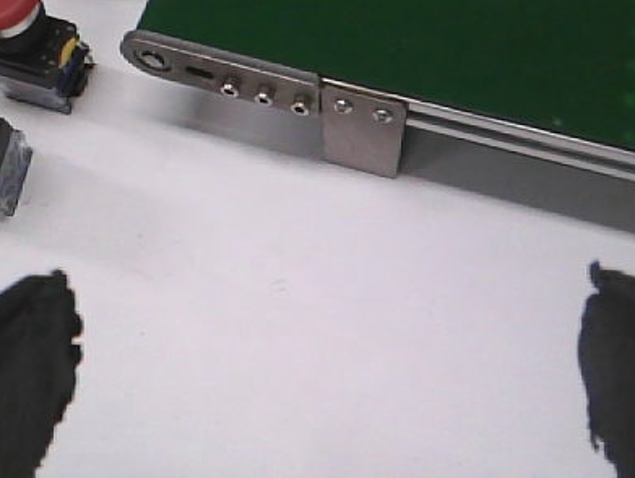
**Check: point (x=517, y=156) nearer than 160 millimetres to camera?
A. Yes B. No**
B

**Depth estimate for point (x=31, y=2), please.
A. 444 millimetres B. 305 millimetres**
B

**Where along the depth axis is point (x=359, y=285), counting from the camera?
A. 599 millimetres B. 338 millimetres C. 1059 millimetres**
B

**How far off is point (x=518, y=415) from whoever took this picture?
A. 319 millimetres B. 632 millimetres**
A

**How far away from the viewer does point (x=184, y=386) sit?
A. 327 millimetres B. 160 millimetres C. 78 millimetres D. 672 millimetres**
A

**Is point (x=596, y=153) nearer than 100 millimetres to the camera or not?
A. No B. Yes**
A

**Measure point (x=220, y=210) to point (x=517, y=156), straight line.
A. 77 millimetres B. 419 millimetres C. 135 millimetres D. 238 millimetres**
C

